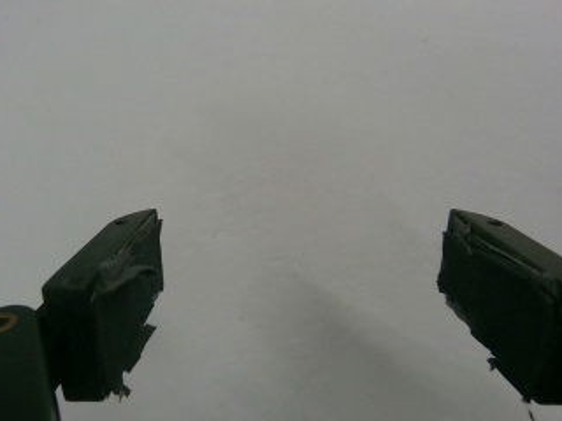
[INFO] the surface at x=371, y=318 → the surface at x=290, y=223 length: 47 millimeters.
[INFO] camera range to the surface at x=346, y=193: 163 millimeters.
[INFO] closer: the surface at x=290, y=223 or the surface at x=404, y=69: The surface at x=290, y=223.
